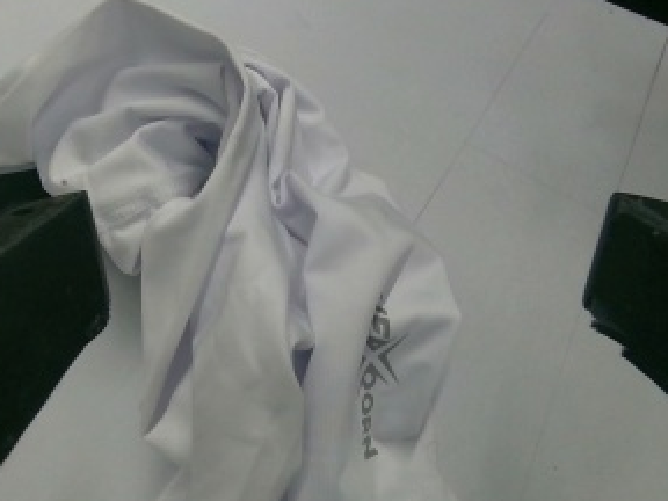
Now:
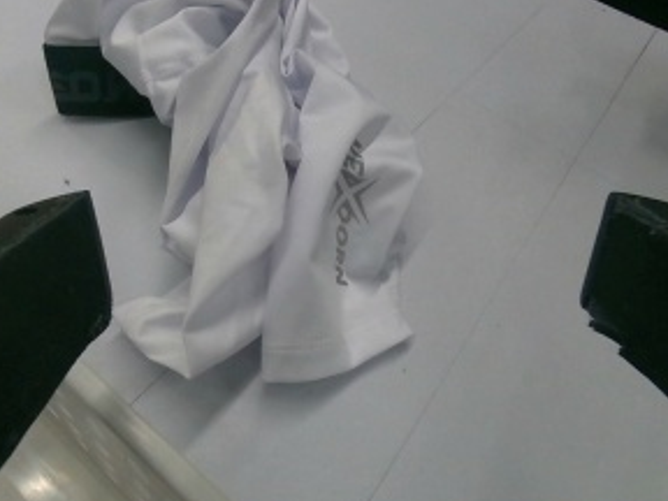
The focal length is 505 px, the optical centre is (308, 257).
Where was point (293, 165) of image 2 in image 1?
[305, 353]
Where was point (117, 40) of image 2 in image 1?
[58, 175]
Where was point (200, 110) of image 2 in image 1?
[175, 284]
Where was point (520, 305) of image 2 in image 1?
[577, 431]
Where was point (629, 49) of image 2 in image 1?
[646, 59]
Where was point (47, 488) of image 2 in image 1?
out of view
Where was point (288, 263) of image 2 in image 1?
[311, 487]
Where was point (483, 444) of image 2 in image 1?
out of view
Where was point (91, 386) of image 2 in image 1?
out of view
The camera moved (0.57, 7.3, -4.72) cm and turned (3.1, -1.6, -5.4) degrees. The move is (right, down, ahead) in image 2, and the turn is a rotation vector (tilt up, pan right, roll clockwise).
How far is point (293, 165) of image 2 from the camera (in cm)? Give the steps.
In image 1: (305, 353)
Lens distortion: small
Without the rotation = (305, 353) rotated by (-3.1, 1.6, 5.4) degrees = (309, 382)
Parallax in y = 382 - 165 = 217 px
Pixels from centre = 382 - 257 = 125 px
Depth = (focal length * move down - pixels from centre * move ahead) / parallax = (505 * 7.3 - 125 * (-4.72)) / 217 = (3686.5 - (-590)) / 217 = 4276.5 / 217 = 19.7 cm
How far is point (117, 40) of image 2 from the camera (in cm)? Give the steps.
In image 1: (58, 175)
Lens distortion: small
Without the rotation = (58, 175) rotated by (-3.1, 1.6, 5.4) degrees = (85, 182)
Parallax in y = 182 - 40 = 142 px
Pixels from centre = 182 - 257 = -75 px
Depth = (focal length * move down - pixels from centre * move ahead) / parallax = (505 * 7.3 - (-75) * (-4.72)) / 142 = (3686.5 - 354) / 142 = 3332.5 / 142 = 23.5 cm
